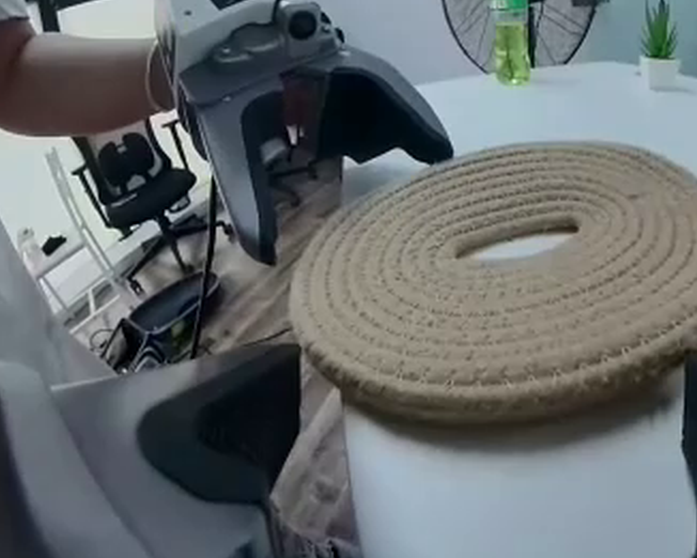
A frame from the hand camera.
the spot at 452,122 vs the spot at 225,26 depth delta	16.6 centimetres
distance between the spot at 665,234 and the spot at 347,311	13.5 centimetres
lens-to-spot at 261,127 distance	18.3 centimetres
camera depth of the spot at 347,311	13.3 centimetres
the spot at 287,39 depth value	16.2 centimetres
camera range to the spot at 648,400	7.4 centimetres
